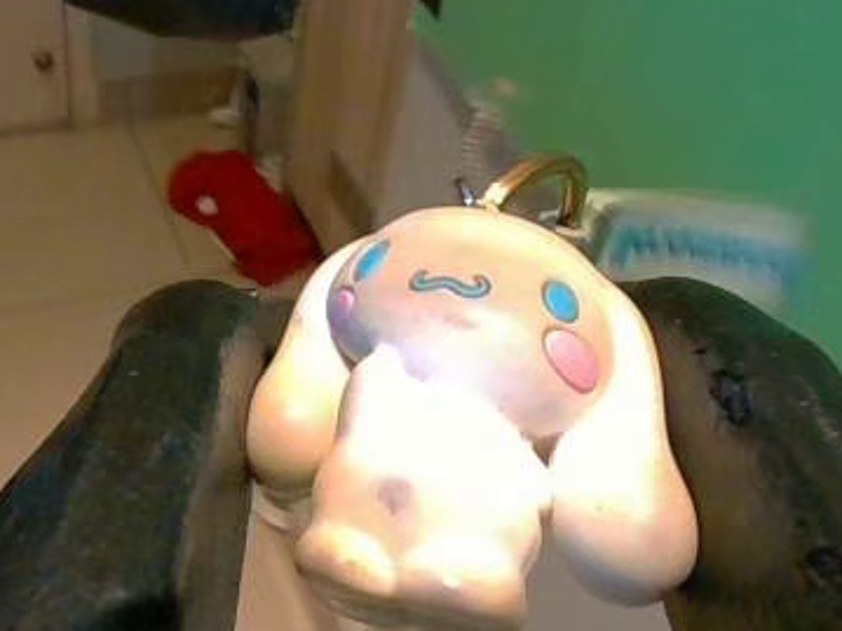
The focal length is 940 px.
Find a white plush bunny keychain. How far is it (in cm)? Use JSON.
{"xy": [458, 390], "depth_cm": 7.6}
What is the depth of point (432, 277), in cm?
8.3
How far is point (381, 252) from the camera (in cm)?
8.9
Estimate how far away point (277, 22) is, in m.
0.151
